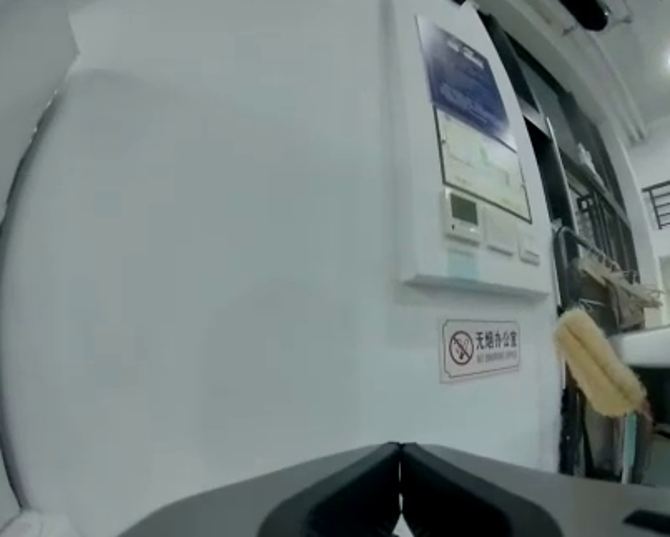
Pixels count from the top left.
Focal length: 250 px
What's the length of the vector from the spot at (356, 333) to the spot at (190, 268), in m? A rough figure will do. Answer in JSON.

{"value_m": 0.24}

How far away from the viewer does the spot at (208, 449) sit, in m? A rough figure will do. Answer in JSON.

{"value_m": 0.25}

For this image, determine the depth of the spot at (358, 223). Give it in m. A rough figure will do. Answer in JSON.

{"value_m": 0.40}

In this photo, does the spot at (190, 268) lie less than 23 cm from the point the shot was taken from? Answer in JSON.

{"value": false}

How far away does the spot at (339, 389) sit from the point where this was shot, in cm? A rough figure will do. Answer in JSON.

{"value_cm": 33}

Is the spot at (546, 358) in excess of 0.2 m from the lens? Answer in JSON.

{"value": true}

